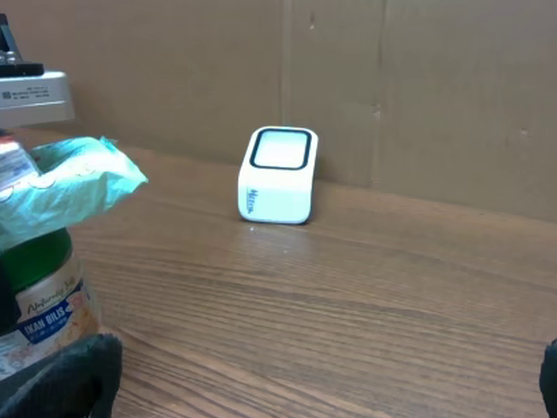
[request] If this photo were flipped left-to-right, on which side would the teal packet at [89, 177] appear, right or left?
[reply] right
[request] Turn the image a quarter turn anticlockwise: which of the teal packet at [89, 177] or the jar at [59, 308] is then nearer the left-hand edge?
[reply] the teal packet
